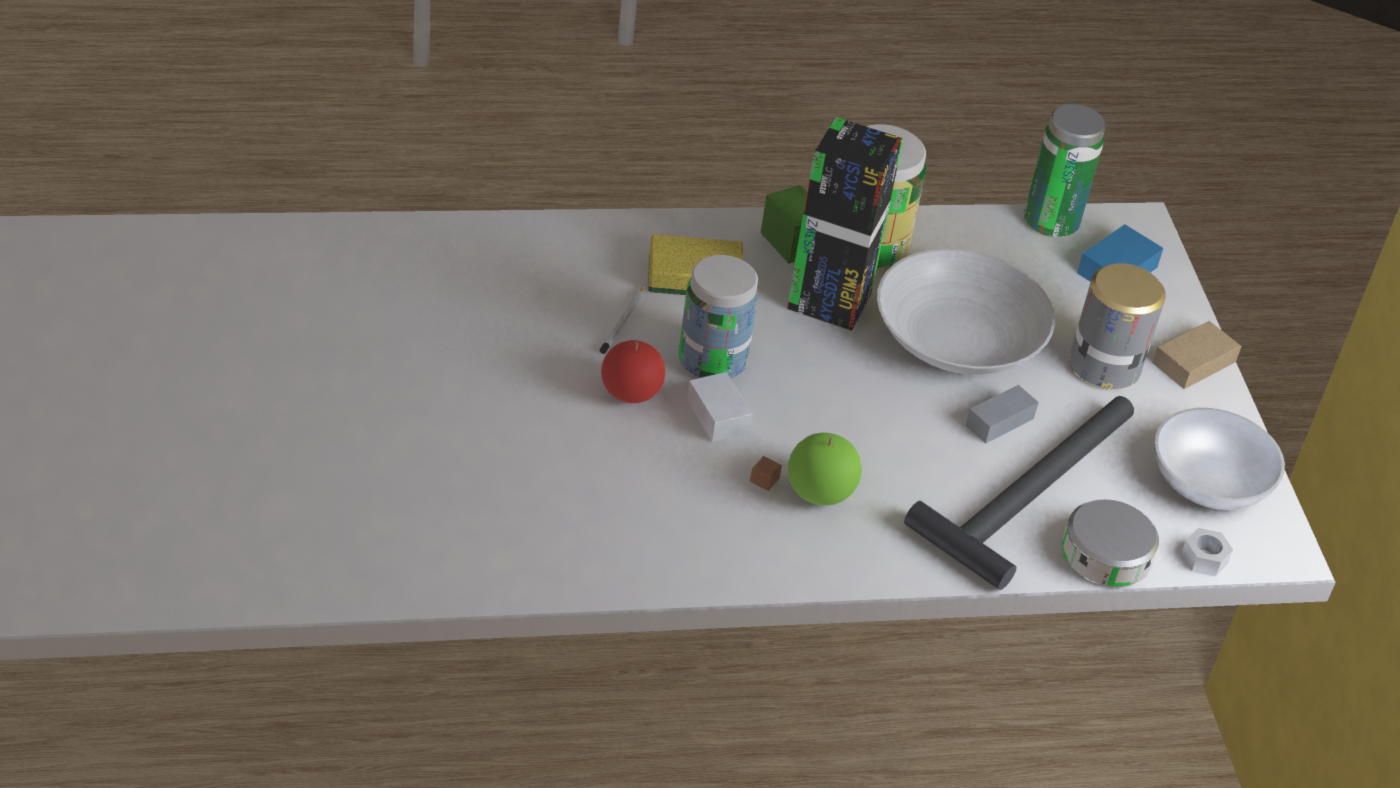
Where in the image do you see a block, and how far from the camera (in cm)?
[1001,413], 221.4 cm

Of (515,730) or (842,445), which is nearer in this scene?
(842,445)

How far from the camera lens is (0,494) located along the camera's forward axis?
203.7 cm

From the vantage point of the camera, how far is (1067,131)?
93.06 inches

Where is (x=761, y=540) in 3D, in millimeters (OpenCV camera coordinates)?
(56, 134, 2092)

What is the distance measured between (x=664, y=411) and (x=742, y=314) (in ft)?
0.397

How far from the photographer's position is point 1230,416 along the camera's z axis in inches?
87.60

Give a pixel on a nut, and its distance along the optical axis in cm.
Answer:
[1208,544], 213.6 cm

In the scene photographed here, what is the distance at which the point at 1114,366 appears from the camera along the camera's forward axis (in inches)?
89.08

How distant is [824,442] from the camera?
210.2cm

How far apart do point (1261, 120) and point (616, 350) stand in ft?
7.717

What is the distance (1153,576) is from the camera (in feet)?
6.924

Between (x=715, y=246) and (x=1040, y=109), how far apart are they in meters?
1.942

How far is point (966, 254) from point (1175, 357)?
23.7cm

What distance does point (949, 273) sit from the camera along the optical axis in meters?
2.360

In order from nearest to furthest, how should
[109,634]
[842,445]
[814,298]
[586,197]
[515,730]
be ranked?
[109,634] → [842,445] → [814,298] → [515,730] → [586,197]

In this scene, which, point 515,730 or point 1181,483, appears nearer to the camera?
point 1181,483

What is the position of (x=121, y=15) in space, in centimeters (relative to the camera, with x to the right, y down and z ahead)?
(-103.0, -67.4, 407.0)

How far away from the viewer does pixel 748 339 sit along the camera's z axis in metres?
2.217
